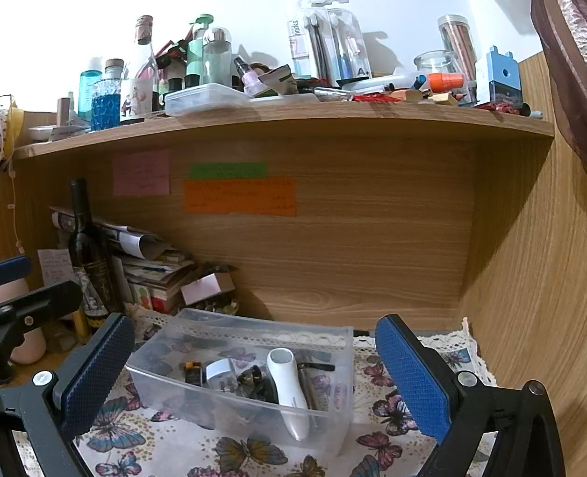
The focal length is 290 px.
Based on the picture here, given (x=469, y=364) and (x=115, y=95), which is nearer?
(x=115, y=95)

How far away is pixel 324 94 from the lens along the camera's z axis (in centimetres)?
24.1

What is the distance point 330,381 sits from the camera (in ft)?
1.21

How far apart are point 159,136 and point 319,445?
1.271 ft

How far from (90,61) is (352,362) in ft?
2.03

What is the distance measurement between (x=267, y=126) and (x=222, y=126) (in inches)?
1.87

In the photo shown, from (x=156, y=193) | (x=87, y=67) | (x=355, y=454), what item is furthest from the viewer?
(x=156, y=193)

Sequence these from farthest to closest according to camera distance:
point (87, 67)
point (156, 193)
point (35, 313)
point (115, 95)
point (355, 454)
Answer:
point (156, 193) → point (87, 67) → point (115, 95) → point (355, 454) → point (35, 313)

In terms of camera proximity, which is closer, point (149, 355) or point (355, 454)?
point (355, 454)

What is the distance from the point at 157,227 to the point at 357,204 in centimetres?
38.0

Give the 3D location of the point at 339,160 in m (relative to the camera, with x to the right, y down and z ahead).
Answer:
(0.076, -0.123, 0.449)

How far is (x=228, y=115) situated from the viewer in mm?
245

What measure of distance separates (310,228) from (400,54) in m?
0.35

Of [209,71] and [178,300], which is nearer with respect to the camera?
[209,71]

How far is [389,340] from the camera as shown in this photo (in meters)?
0.10

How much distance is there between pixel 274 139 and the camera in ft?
1.49

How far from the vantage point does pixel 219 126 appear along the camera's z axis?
0.26m

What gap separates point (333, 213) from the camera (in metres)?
0.47

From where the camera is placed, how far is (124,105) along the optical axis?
0.935 ft

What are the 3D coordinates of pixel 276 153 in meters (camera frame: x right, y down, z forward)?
(-0.025, -0.140, 0.460)

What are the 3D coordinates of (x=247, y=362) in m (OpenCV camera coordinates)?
(-0.065, 0.188, 0.405)

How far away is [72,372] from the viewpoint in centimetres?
6.0

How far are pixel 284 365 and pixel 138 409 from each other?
0.664ft
